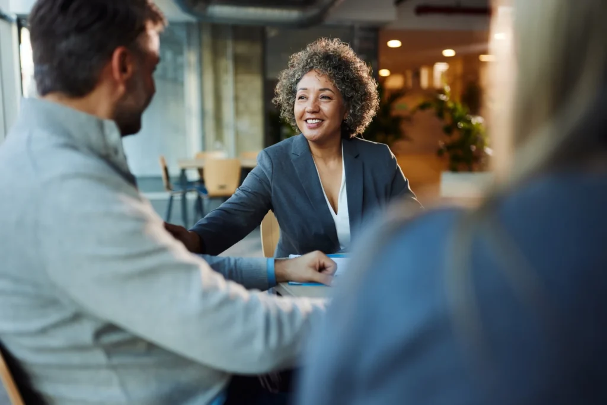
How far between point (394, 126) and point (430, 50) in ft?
13.6

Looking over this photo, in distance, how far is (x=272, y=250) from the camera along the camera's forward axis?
2.33 meters

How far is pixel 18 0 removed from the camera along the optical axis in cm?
662

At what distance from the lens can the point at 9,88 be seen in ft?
22.8

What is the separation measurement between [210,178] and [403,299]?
18.6ft

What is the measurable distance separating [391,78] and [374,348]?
12164mm

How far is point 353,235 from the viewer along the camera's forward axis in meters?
2.01

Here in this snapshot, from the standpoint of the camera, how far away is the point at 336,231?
2.05m

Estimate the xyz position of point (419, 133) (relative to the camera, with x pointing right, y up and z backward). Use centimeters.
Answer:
(288, 172, -1275)

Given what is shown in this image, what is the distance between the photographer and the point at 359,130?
2.41 m

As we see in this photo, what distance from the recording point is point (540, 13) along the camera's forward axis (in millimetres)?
450

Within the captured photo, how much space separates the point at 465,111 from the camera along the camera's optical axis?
7727 mm

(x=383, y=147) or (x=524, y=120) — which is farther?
(x=383, y=147)

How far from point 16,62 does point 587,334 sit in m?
8.12

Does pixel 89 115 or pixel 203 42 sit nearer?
pixel 89 115

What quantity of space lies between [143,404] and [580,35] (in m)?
0.85

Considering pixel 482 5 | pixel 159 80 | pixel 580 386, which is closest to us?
pixel 580 386

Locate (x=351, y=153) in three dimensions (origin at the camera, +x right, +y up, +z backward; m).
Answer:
(0.20, 0.21, -2.20)

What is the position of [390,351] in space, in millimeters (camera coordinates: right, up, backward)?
(70, -120, -415)

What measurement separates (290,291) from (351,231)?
0.71 m

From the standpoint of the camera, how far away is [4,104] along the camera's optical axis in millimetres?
6719

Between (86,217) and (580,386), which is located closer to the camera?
(580,386)

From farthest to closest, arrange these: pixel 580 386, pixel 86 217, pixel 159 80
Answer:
pixel 159 80, pixel 86 217, pixel 580 386
